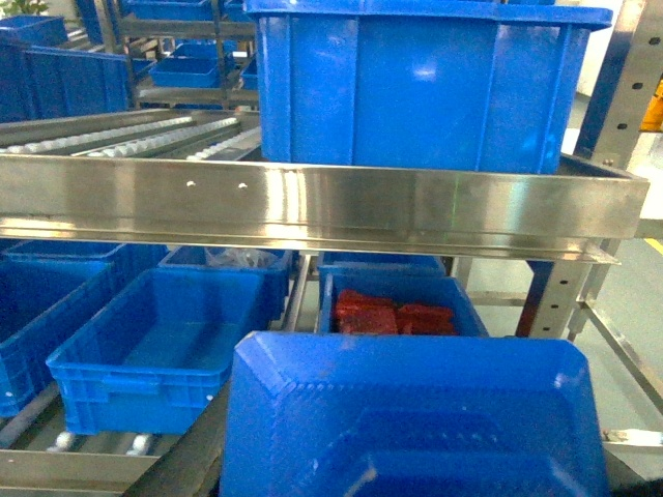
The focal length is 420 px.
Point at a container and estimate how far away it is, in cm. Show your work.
Position in the image: (498, 90)
Edges: (259, 75), (574, 91)
Span in pixels = √((574 − 259)² + (91 − 75)²) = 315 px
True span ≈ 32.8 cm
Distance from the camera = focal length × true span / span in pixels = 420 × 32.8 / 315 = 43.7 cm
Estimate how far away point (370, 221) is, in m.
0.47
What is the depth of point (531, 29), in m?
0.40
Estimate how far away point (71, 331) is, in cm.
98.8
